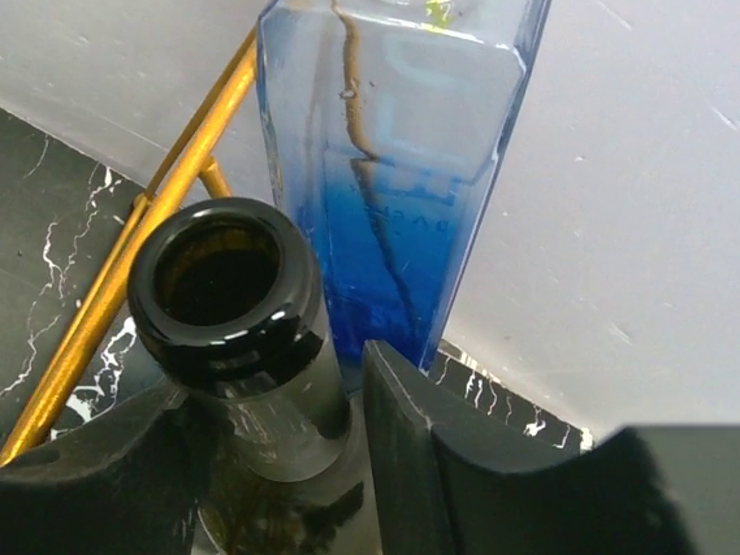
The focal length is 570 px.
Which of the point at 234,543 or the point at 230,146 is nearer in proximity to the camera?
the point at 234,543

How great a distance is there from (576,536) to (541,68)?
20.7cm

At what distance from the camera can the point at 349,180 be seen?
0.14 metres

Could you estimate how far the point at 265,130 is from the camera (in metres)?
0.14

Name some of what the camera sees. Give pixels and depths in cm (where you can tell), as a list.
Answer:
- dark wine bottle (223,278): 10.1 cm
- blue square bottle (399,155): 13.4 cm
- wine rack (126,286)

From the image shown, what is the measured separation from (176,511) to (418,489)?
0.05 meters

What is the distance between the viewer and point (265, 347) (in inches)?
3.37

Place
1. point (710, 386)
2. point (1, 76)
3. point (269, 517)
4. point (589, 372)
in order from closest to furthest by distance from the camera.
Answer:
point (269, 517), point (1, 76), point (710, 386), point (589, 372)

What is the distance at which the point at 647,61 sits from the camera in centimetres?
21.0

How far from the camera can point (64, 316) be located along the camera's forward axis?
27.8cm

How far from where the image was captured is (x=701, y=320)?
33.6 cm

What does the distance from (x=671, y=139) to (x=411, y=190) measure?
15.0cm

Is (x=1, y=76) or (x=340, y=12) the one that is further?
(x=1, y=76)

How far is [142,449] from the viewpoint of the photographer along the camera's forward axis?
0.265ft

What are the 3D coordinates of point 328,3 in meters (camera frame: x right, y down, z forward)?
(-0.009, -0.056, 0.115)

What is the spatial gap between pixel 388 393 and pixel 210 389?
0.04 m

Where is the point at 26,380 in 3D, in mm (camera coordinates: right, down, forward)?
(-171, 51, 261)

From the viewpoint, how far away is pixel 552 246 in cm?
32.0
